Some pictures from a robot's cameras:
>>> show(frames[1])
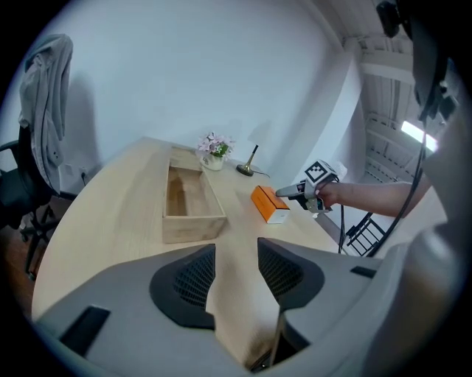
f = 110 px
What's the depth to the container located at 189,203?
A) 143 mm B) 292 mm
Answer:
B) 292 mm
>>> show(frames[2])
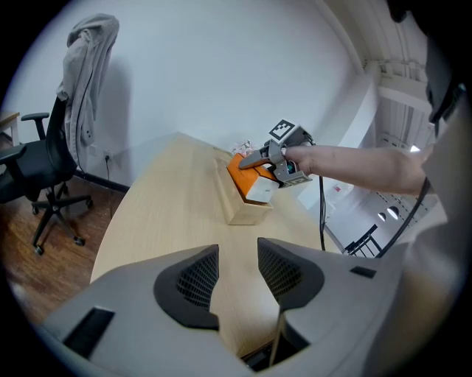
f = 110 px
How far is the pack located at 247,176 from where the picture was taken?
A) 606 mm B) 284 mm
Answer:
B) 284 mm
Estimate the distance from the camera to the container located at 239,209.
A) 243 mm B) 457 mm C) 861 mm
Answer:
A) 243 mm
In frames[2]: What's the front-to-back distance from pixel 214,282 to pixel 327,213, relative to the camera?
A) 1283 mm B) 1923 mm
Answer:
A) 1283 mm
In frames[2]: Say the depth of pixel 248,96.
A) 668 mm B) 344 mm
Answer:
A) 668 mm
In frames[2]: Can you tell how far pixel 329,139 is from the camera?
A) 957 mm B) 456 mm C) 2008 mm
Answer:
A) 957 mm
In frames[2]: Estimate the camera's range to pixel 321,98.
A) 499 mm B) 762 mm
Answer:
B) 762 mm
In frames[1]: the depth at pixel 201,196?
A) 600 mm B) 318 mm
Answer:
B) 318 mm
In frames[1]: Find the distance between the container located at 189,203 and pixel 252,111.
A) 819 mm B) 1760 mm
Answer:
A) 819 mm
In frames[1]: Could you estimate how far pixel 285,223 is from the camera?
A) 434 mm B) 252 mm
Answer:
A) 434 mm
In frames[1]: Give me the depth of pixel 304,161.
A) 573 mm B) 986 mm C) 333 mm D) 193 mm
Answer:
B) 986 mm
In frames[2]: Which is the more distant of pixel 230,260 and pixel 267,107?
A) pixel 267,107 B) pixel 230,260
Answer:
A) pixel 267,107
